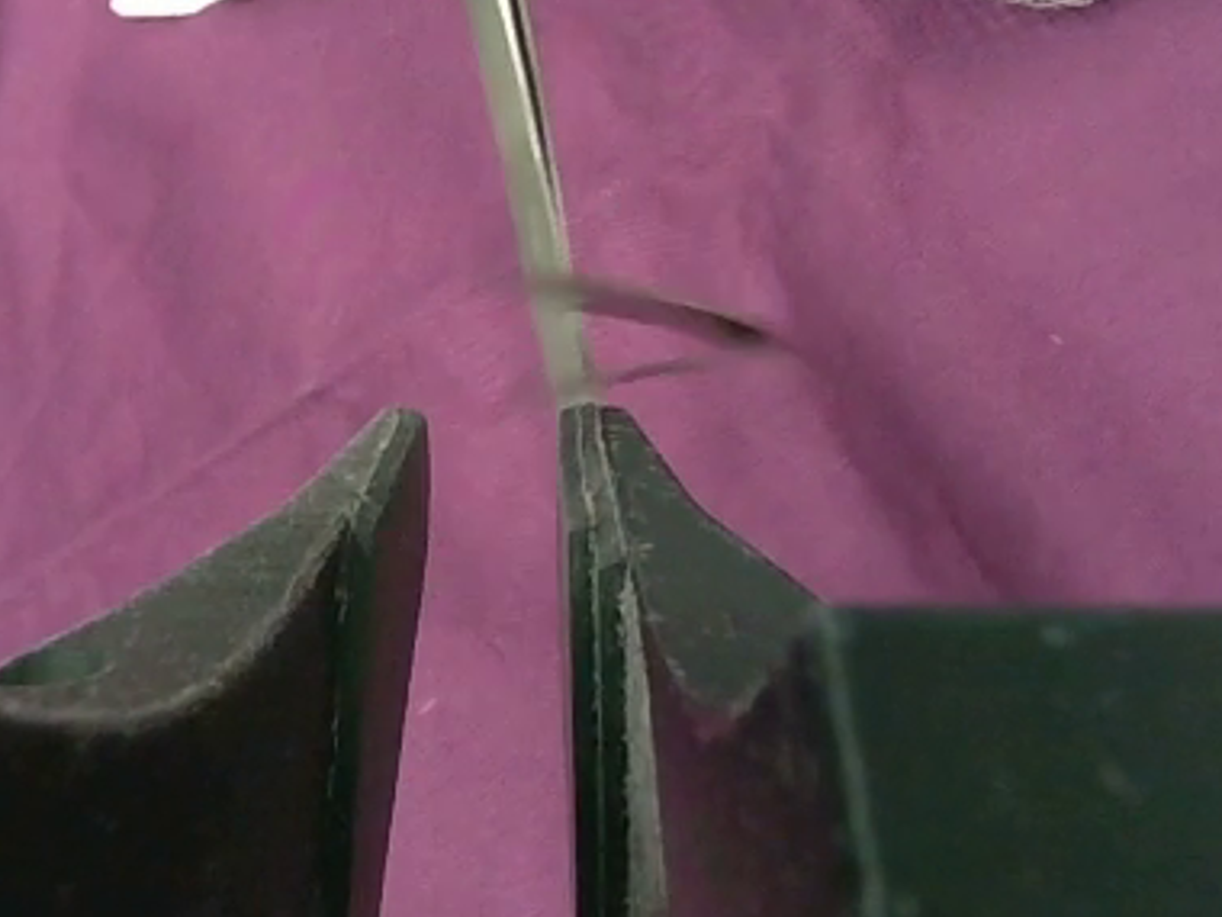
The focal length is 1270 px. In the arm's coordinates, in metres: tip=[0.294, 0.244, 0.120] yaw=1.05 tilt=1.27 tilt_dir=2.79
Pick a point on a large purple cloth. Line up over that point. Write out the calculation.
Large purple cloth: at (1175, 291)
Spot straight below the gripper: (761, 541)
Error right in the picture ≈ 0.076 m
Error up in the picture ≈ 0.037 m
Picture right, in the arm's axes = (cos(yaw), sin(yaw)) = (cos(1.05), sin(1.05)) = (0.498, 0.867)
Picture up, in the arm's axes = (-sin(yaw), cos(yaw)) = (-0.867, 0.498)
Move = error right · picture right + error up · picture up = 0.076 · (0.498, 0.867) + 0.037 · (-0.867, 0.498) = (0.006, 0.084) m
New position = tip + move = (0.294, 0.244) + (0.006, 0.084) = (0.300, 0.328) m
Distance to move = √(0.006² + 0.084²) = 0.084 m
Lined up before moving (within 0.02 m)? 0.084 ≥ 0.02, so no
